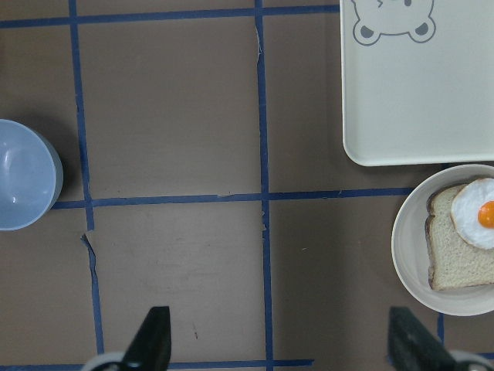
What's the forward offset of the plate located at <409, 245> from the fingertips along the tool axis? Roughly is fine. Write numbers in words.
Twelve inches
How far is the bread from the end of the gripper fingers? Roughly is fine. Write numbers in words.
Sixteen inches
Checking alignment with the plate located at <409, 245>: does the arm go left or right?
Right
